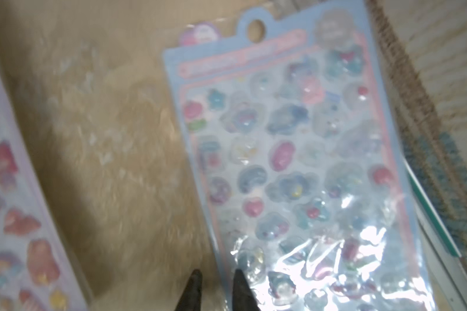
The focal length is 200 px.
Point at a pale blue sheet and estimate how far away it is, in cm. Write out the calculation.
Pixel: (291, 152)
Edges: (204, 214), (403, 164)
Size in pixels = √((403 − 204)² + (214 − 164)²) = 205 px
True size ≈ 10.1 cm
Distance from the camera = focal length × true size / size in pixels = 200 × 10.1 / 205 = 9.9 cm
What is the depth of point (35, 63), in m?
0.083
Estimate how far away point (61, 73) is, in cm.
8.4
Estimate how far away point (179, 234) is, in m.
0.092
